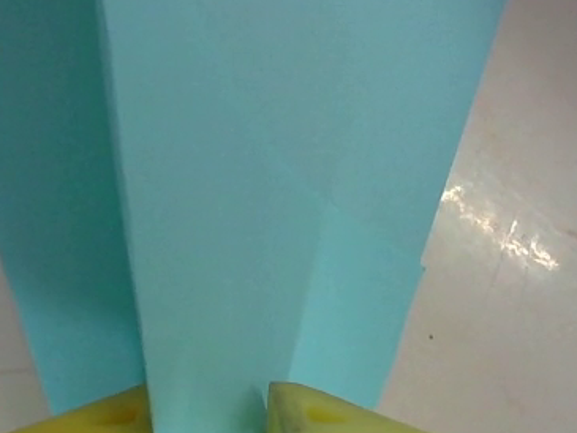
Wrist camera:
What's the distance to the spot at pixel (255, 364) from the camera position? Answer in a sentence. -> The spot at pixel (255, 364) sits about 10.3 centimeters away.
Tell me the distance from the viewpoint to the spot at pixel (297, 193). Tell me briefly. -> Maybe 11.4 centimeters.
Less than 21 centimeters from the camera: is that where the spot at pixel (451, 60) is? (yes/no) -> Yes
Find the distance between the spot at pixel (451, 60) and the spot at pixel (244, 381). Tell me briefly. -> Roughly 7.8 centimeters in a straight line.
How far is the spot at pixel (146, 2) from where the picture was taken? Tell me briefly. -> Close to 11.5 centimeters.
